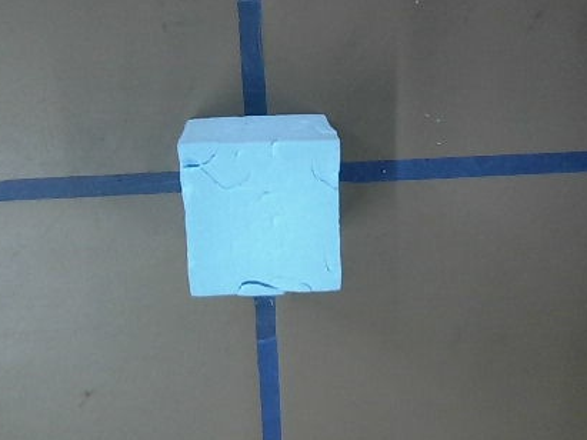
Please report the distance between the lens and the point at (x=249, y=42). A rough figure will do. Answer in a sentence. The picture puts the point at (x=249, y=42) at a depth of 0.29 meters.
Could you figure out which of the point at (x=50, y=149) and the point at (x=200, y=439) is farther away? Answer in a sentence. Of the point at (x=50, y=149) and the point at (x=200, y=439), the more distant from the viewpoint is the point at (x=200, y=439).
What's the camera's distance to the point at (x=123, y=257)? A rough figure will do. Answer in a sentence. The distance from the camera to the point at (x=123, y=257) is 0.31 meters.
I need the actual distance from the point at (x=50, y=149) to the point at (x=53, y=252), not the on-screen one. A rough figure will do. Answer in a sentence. The 3D distance between the point at (x=50, y=149) and the point at (x=53, y=252) comes to 0.05 meters.
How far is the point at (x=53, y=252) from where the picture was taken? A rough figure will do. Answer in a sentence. The distance from the camera to the point at (x=53, y=252) is 0.31 meters.
